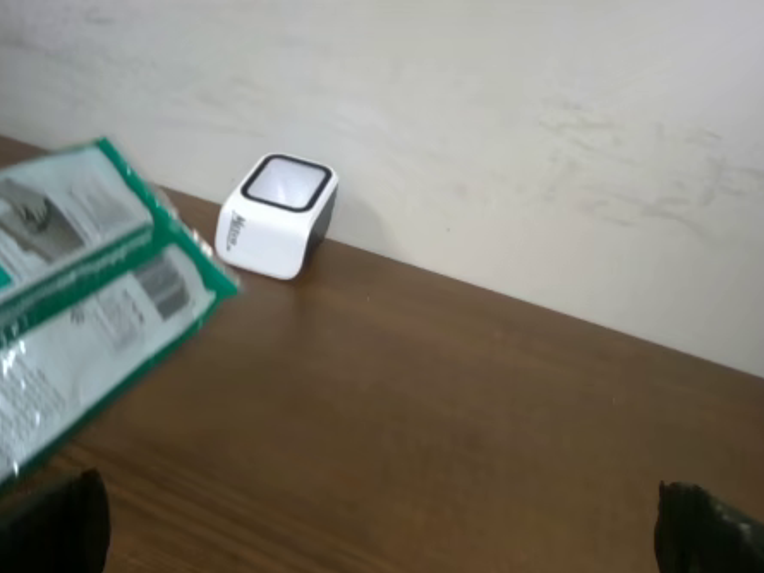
1. Exercise: find the lateral displacement from the fingertips to the teal packet at pixel <62, 282>. Round it.
Left by 0.17 metres.
2. In the approach direction, what's the distance between the fingertips and the teal packet at pixel <62, 282>? Round it.
0.21 metres.
